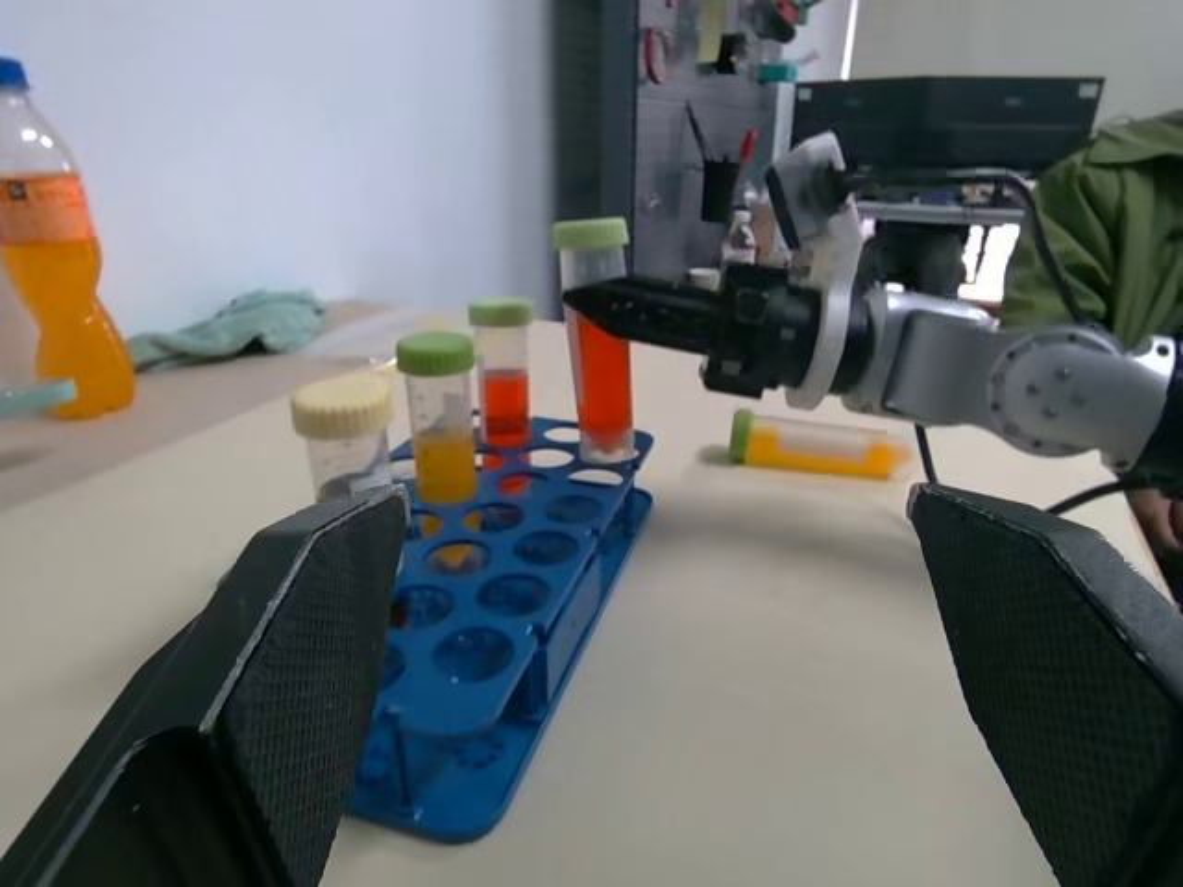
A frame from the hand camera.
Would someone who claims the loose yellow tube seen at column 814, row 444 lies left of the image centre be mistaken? Yes.
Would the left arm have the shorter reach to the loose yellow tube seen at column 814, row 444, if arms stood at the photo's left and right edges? No.
